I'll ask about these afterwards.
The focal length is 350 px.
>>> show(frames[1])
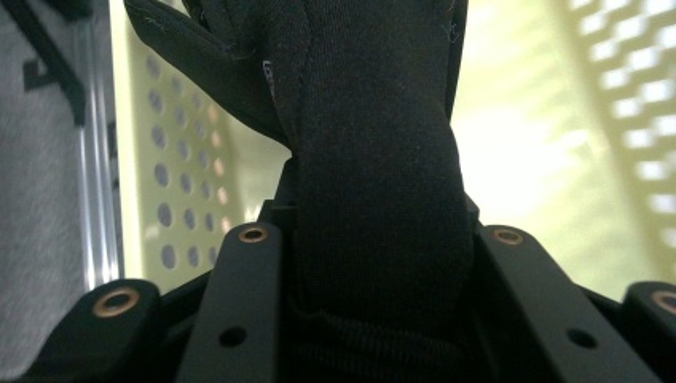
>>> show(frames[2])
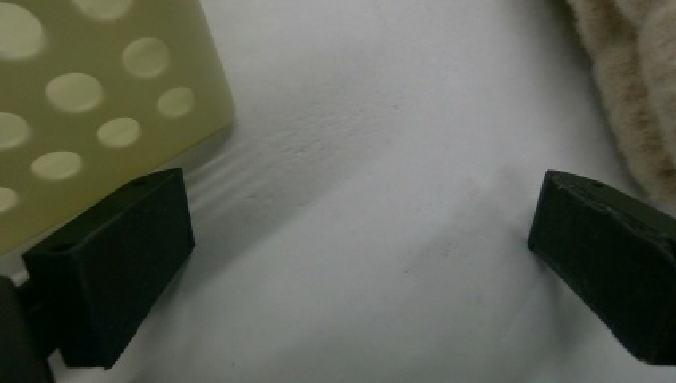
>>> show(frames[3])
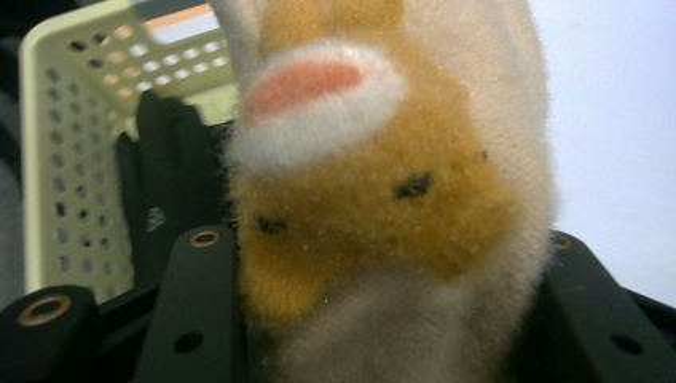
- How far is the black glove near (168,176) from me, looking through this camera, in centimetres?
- roughly 21.9 centimeters
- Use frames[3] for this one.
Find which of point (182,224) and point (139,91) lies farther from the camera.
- point (139,91)
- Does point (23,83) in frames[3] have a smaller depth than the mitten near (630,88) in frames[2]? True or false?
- false
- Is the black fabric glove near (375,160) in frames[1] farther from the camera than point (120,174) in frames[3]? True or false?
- false
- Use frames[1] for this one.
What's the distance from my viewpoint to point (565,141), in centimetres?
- roughly 16.8 centimeters
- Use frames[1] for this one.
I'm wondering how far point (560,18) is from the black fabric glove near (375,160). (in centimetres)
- roughly 17.2 centimeters
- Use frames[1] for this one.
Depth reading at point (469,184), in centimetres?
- roughly 16.8 centimeters
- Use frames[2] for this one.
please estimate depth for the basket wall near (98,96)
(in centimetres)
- roughly 7.2 centimeters
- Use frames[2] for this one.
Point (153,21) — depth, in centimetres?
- roughly 6.7 centimeters
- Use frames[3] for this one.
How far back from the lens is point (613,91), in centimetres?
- roughly 26.0 centimeters
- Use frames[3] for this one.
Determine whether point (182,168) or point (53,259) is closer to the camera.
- point (53,259)
